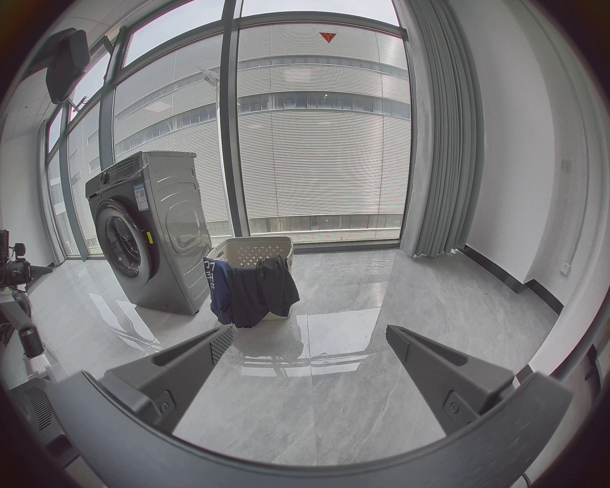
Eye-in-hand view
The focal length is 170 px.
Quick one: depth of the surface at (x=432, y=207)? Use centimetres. 107.2
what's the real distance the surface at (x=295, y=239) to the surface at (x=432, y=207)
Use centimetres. 117.4
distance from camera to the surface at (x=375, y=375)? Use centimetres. 49.9
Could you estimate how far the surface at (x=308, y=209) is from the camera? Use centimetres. 137.3
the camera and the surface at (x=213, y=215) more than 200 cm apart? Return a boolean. false
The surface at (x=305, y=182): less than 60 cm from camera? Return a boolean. false
